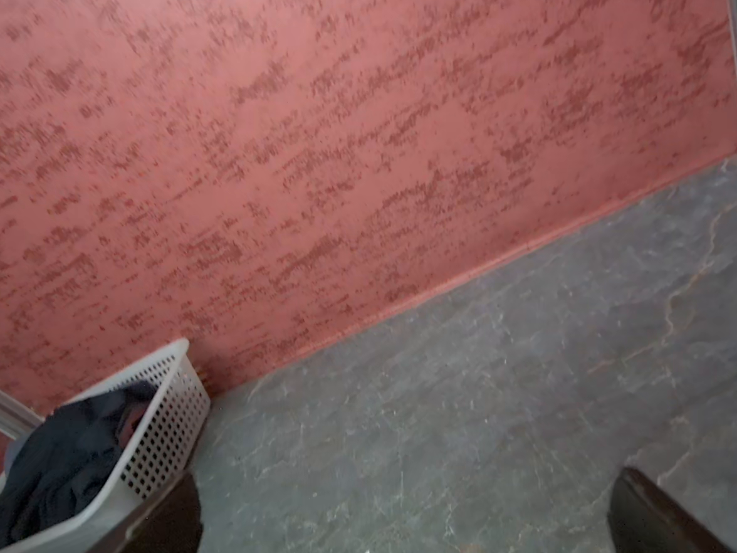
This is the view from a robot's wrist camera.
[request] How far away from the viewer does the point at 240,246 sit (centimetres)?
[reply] 58cm
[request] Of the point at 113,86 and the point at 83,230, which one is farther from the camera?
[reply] the point at 83,230
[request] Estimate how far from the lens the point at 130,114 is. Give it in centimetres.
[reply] 49cm
